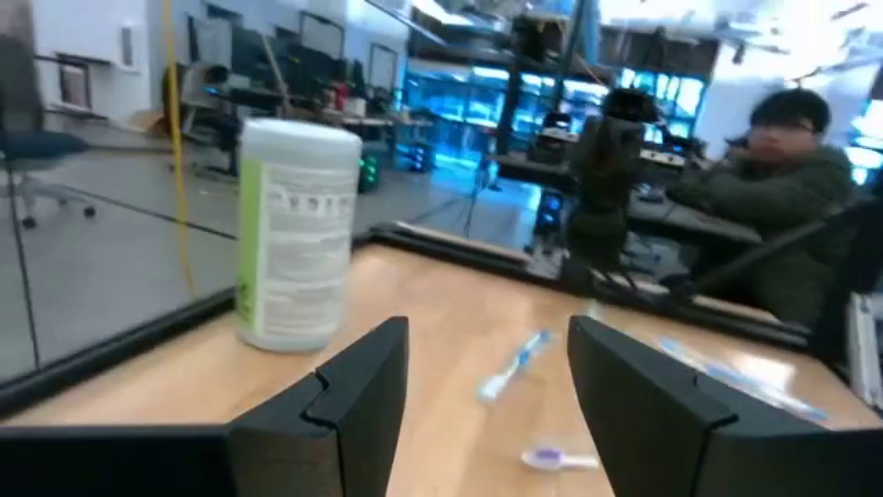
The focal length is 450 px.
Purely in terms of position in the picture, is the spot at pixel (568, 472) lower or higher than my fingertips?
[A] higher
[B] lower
B
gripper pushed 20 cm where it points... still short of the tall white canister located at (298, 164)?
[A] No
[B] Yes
B
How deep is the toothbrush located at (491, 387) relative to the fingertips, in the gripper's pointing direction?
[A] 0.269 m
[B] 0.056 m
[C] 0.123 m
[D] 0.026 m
A
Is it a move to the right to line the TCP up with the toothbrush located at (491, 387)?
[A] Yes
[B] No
A
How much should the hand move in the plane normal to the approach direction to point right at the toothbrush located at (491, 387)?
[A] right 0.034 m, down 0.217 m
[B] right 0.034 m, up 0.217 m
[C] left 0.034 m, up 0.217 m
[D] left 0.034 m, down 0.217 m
A
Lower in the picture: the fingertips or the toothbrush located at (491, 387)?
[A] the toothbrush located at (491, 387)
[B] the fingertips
A
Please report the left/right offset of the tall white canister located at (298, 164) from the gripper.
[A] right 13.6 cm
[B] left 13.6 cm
B
